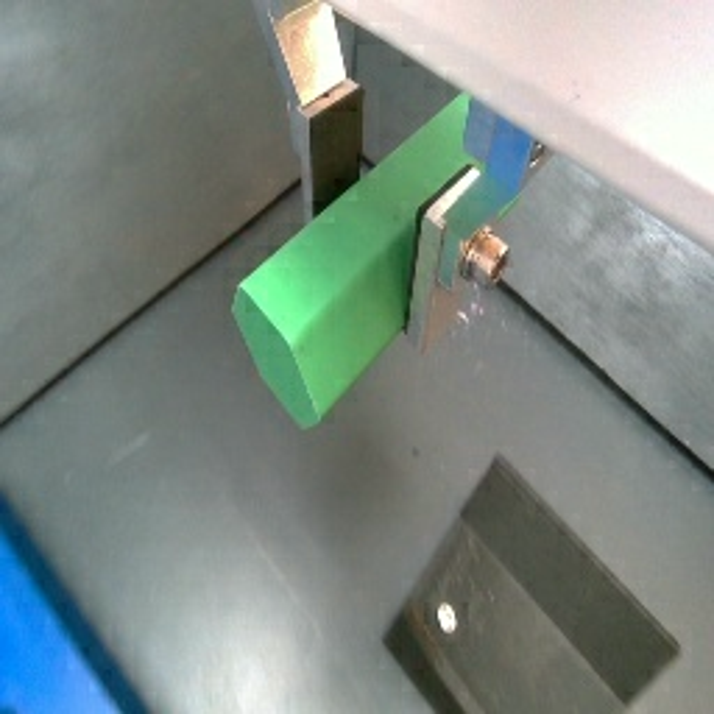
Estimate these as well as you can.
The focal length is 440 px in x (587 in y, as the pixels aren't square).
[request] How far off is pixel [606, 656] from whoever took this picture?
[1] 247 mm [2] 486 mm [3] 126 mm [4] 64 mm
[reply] 1
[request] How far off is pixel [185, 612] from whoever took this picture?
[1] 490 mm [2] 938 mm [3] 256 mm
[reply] 3
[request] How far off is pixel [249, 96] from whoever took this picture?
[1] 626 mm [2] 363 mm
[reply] 2
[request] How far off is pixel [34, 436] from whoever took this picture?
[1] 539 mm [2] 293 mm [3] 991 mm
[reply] 2
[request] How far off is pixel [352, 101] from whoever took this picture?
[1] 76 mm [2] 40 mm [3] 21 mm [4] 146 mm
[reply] 4
